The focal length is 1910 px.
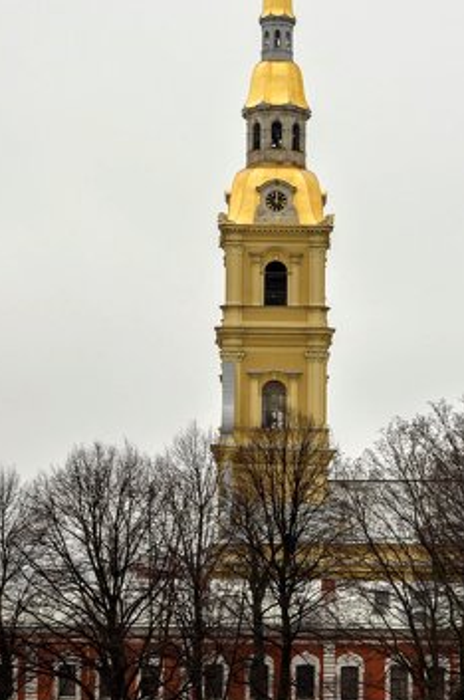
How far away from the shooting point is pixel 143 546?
59.8m

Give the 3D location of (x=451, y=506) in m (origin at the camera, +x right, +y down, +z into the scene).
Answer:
(5.76, 4.11, 50.02)

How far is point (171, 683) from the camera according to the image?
57162mm

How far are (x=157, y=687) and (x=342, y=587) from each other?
13595 mm

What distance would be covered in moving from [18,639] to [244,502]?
882 cm

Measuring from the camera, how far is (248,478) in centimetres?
6802

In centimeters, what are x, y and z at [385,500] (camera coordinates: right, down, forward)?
(445, 436, 5521)

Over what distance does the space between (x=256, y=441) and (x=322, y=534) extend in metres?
9.14

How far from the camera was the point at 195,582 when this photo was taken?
6087cm

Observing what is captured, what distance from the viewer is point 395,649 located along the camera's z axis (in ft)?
168

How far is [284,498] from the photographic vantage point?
65.0 meters

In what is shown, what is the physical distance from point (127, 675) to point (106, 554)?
15.8ft

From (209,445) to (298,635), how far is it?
13095 mm

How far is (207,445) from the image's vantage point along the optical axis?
73869 mm

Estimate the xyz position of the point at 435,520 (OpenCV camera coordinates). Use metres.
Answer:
(5.37, 4.51, 50.30)

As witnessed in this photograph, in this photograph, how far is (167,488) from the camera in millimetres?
62535

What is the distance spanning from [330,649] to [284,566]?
8121 millimetres

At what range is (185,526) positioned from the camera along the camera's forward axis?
61.9 metres
